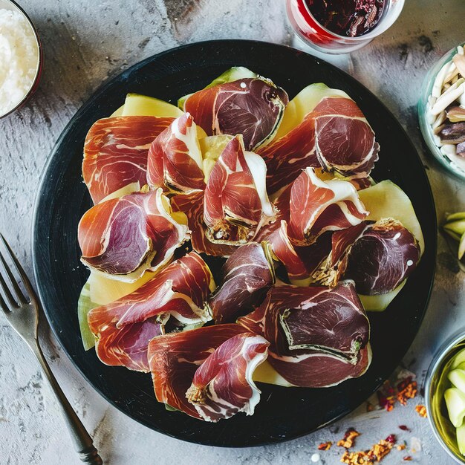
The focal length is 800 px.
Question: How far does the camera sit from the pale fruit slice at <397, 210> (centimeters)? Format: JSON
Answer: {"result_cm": 53.5}

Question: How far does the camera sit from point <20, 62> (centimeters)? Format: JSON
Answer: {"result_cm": 52.6}

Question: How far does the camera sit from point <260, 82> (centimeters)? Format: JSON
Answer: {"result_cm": 51.8}

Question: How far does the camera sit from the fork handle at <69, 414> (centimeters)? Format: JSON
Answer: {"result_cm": 53.6}

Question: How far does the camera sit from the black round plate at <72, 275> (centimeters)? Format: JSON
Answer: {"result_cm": 53.0}

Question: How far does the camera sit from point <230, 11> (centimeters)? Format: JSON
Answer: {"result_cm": 55.9}

